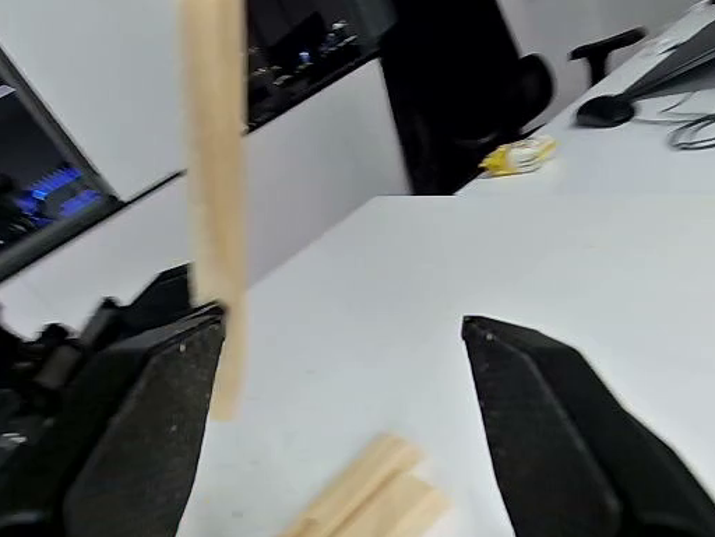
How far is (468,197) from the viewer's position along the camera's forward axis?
730mm

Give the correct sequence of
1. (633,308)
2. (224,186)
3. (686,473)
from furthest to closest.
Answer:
(633,308)
(224,186)
(686,473)

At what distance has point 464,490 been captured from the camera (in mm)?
291

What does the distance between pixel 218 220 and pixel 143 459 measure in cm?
7.4

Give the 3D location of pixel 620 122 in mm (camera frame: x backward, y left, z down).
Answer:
(-684, -409, -225)

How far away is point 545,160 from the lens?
27.11 inches

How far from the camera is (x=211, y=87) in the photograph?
0.111 m

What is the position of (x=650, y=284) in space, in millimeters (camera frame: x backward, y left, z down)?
(-377, -258, 15)

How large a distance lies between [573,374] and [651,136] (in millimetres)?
685

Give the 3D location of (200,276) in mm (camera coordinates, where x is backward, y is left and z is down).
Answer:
(-131, 48, 3)

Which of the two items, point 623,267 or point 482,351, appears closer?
point 482,351

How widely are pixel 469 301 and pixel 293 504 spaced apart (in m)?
0.277

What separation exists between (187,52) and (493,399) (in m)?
0.108

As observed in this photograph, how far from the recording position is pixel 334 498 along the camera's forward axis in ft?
1.033

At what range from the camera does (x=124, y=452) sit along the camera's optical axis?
0.195ft

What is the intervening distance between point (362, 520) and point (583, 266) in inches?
12.92

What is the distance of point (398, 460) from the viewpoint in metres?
0.319

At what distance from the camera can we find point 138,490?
0.062 m

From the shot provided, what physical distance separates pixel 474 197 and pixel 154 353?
69.8 cm

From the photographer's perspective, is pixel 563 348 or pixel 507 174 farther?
pixel 507 174

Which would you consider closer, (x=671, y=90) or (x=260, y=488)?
(x=260, y=488)

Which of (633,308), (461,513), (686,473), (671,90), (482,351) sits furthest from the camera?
(671,90)

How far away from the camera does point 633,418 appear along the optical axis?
0.059 meters
